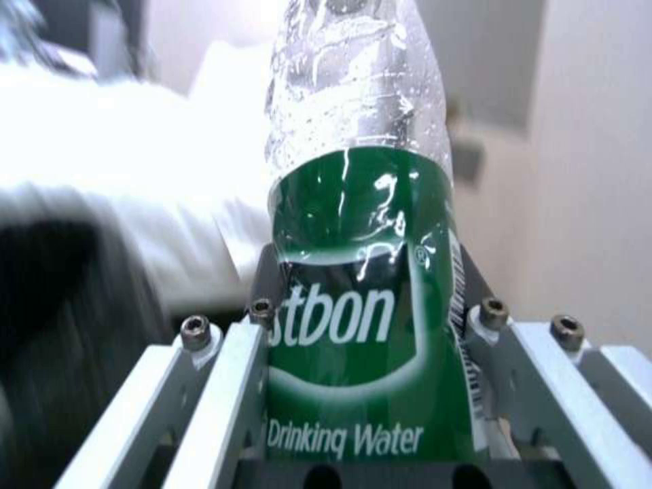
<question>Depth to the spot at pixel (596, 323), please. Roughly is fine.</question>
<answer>The depth is 74cm.</answer>
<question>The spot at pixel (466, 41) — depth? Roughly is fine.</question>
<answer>Looks like 60cm.</answer>
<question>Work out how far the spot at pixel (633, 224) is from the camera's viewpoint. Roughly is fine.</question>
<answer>69cm or so.</answer>
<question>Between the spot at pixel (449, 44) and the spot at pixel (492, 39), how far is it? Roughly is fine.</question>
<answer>Looks like 7cm.</answer>
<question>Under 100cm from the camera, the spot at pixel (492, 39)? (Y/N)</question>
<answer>Y</answer>
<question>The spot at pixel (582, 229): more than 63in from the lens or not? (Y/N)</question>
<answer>N</answer>
